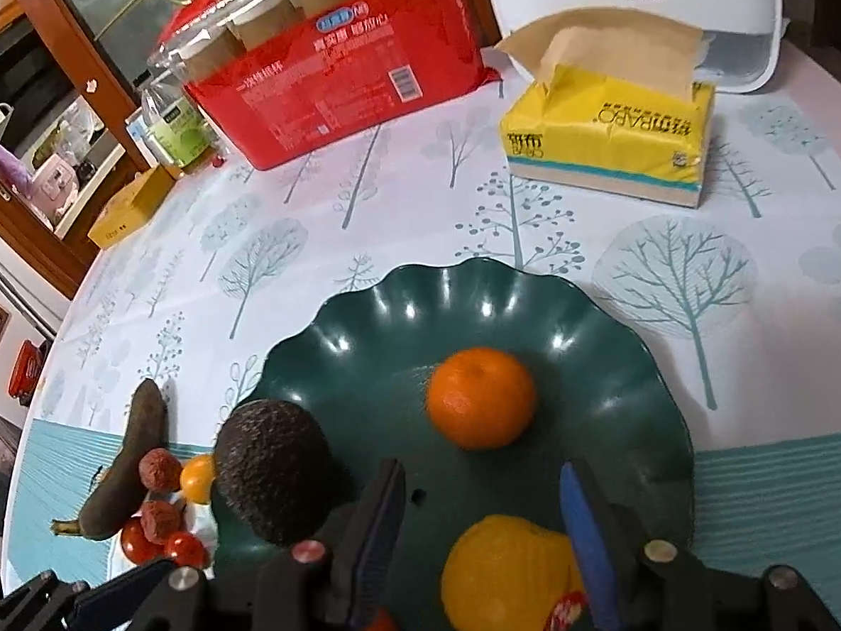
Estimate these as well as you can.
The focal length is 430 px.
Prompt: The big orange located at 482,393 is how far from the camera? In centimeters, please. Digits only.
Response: 17.4

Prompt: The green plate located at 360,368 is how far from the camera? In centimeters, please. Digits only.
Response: 23.7

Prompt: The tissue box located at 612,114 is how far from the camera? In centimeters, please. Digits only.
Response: 22.3

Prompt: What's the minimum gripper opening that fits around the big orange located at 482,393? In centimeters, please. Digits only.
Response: 4.7

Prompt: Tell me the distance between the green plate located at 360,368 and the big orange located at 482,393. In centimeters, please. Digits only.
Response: 9.3

